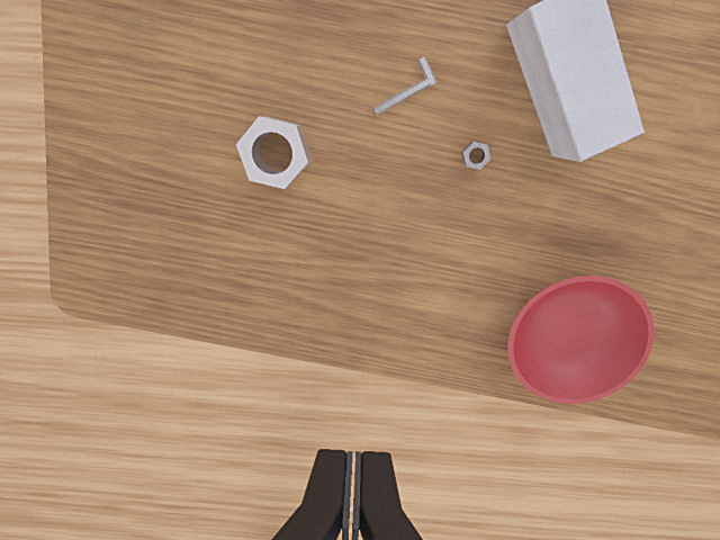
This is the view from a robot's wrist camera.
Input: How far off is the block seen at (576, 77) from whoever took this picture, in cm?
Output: about 19.2 cm
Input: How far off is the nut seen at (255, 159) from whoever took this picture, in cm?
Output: about 23.3 cm
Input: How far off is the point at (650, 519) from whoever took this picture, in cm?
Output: about 31.2 cm
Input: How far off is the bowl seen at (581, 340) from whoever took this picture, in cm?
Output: about 26.6 cm
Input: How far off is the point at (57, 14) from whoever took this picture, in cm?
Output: about 22.5 cm
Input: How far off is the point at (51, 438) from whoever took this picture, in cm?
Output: about 31.0 cm
